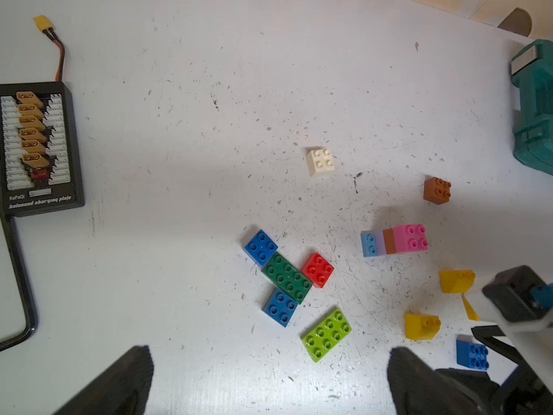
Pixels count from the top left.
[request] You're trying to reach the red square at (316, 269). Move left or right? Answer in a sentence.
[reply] With respect to the fingers, the red square at (316, 269) is located on the right.
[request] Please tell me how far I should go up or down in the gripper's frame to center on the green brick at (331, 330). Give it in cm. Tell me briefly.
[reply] The gripper should go 17 cm down.
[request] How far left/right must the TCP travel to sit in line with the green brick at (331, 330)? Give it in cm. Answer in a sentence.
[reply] The side-to-side move that centers the gripper on the green brick at (331, 330) is 8 cm right.
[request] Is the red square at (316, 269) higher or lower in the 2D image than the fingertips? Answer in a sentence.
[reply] The red square at (316, 269) is higher in the 2D image.
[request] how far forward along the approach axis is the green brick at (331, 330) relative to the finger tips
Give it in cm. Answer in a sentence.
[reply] The approach-axis offset between the TCP and the green brick at (331, 330) is 16 cm.
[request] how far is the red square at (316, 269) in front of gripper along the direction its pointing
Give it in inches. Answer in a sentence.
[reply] In the pointing direction, the distance still to close between the jaws and the red square at (316, 269) is 8 in.
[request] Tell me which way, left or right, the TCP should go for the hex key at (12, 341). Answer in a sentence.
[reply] With respect to the fingers, the hex key at (12, 341) is located on the left.
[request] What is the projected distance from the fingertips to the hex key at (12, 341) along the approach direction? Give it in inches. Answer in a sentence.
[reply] The along-axis distance from the fingertips to the hex key at (12, 341) works out to 4 in.
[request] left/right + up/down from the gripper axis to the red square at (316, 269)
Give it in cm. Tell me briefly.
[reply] Go 6 cm right and 11 cm down.
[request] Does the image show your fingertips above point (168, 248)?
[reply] No.
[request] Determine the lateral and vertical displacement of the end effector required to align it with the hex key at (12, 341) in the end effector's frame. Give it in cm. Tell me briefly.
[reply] Move the gripper 26 cm left and 12 cm down.
